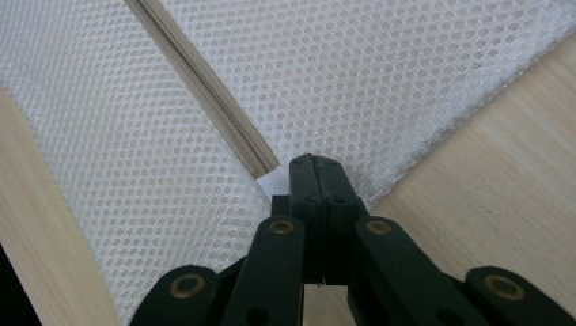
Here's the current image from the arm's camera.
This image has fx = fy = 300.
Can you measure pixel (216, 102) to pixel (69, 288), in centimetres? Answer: 10.3
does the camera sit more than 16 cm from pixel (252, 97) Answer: no
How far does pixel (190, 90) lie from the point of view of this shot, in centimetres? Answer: 12.5
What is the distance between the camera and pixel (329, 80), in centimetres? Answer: 11.5
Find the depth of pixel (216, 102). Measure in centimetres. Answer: 12.2
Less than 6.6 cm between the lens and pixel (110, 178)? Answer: no
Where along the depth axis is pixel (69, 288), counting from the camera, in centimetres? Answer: 12.7
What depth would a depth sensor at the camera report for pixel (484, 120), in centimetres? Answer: 10.4
